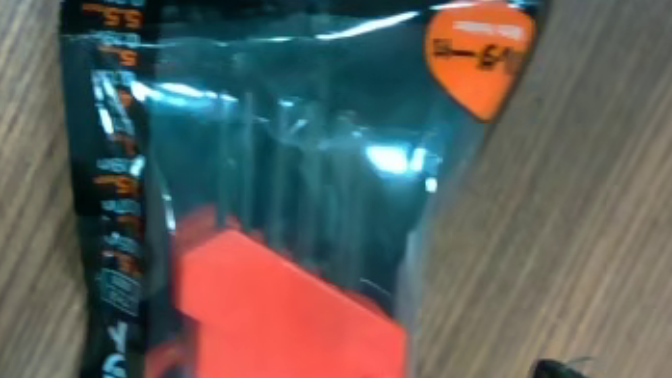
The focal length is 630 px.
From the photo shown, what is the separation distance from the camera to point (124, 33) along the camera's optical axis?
8.2 centimetres

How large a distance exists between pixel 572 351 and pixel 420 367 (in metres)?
0.04

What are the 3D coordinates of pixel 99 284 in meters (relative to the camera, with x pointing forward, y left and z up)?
(0.092, 0.036, -0.015)

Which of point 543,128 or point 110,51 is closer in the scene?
point 110,51

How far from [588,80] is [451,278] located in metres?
0.05

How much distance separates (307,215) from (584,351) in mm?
87

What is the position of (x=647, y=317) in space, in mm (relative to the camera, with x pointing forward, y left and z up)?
(155, -69, -29)

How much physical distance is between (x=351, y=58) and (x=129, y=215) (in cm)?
3.9

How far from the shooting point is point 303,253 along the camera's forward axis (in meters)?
0.09

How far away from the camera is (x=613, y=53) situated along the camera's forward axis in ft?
0.45

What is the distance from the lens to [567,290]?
0.14 metres

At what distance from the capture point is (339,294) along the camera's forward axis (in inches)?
3.78

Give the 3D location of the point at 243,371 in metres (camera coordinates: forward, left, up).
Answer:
(0.094, 0.014, -0.027)

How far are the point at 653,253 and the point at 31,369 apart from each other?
0.433ft

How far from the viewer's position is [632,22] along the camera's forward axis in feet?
0.45

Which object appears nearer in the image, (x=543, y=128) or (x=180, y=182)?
(x=180, y=182)

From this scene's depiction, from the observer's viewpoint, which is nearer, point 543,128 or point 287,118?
point 287,118

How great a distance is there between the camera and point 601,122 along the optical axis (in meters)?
0.14

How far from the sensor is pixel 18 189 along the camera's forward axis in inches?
3.63

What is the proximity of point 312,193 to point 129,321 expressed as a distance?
0.03 metres

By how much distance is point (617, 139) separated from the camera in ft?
0.46
